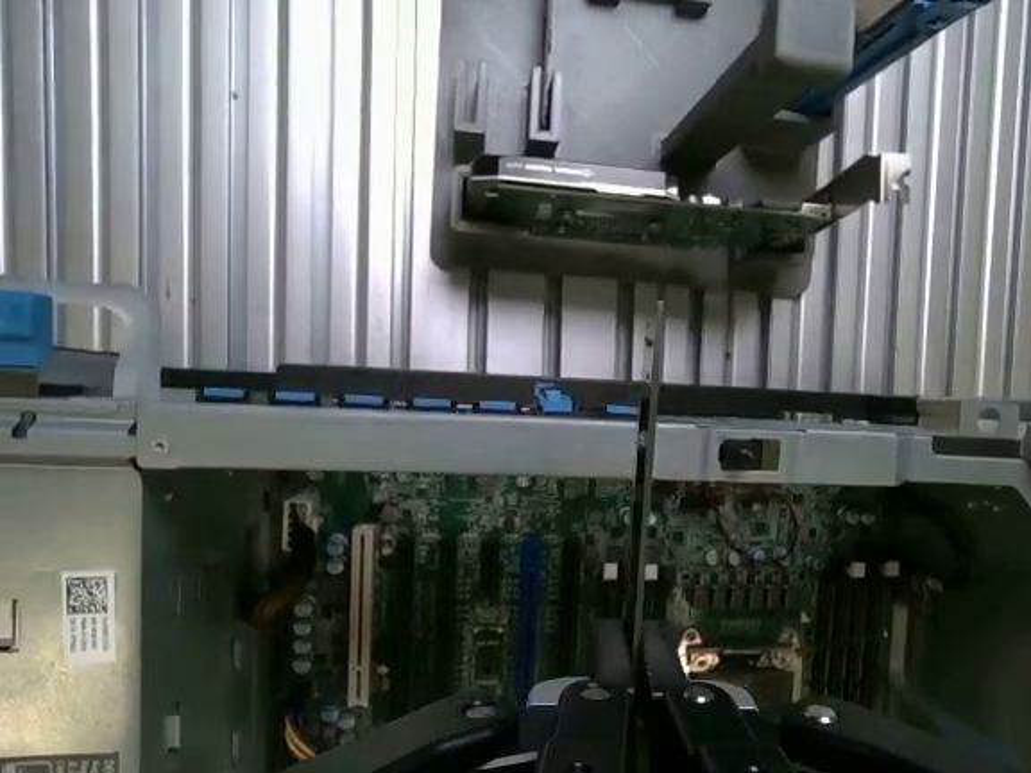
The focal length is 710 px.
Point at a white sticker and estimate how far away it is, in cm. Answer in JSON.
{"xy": [83, 594], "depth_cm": 19.3}
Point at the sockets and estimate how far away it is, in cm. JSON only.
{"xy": [530, 600], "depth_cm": 36.1}
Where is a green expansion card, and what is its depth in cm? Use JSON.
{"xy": [643, 206], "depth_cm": 30.3}
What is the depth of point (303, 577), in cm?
28.4
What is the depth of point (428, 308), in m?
0.361
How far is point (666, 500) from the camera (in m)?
0.372
